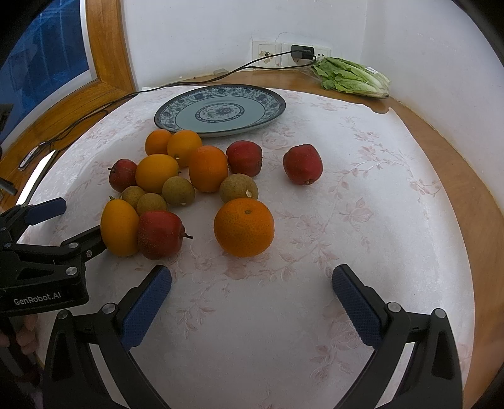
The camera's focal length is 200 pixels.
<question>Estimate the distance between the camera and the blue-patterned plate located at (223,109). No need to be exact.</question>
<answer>242 mm</answer>
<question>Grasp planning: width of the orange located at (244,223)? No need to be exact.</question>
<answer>34 mm</answer>
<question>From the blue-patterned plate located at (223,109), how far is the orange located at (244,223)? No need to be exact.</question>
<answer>207 mm</answer>
